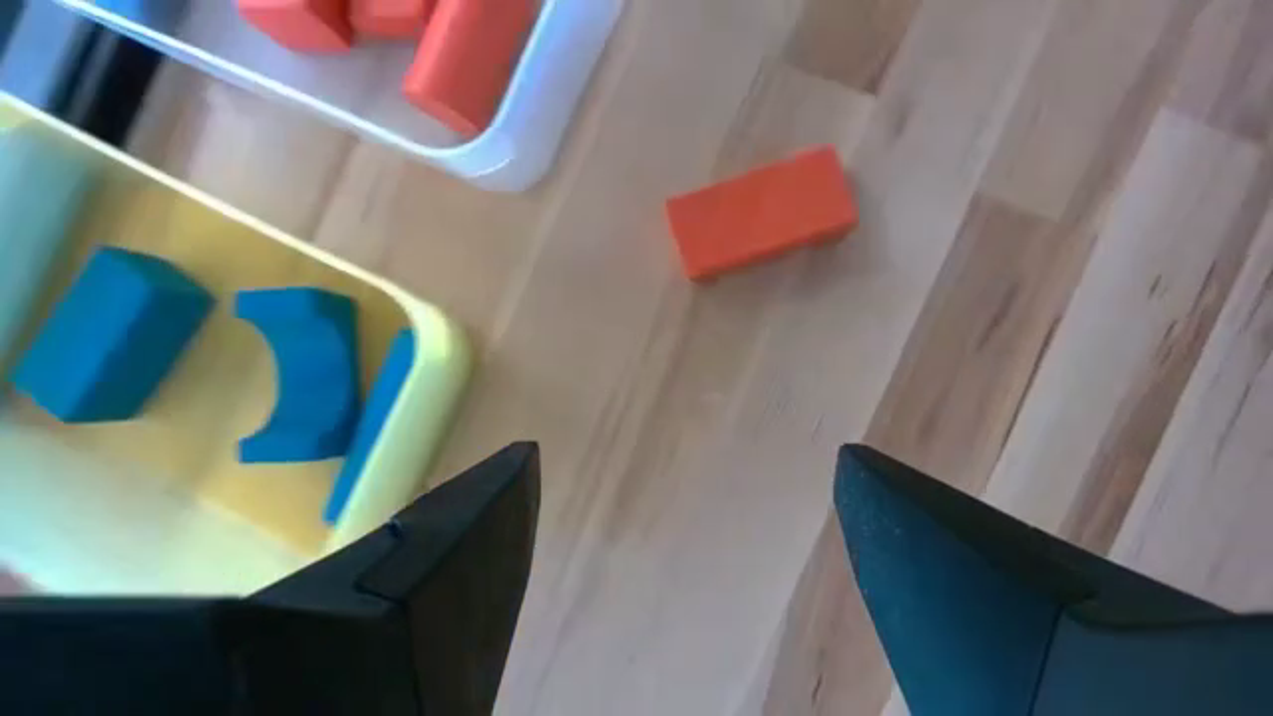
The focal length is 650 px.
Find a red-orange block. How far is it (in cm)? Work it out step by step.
Position in the image: (780, 209)
Endpoints: (677, 241), (850, 186)
Span in the image = √((850 - 677)² + (241 - 186)²) = 182 px
Physical span ≈ 6.0 cm
Distance = focal length · physical span / span in the image = 650 · 6.0 / 182 = 21.4 cm
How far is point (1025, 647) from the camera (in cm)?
6.3
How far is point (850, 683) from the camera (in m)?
0.22
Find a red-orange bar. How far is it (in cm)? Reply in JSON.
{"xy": [488, 48], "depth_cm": 20.7}
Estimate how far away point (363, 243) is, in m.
0.25
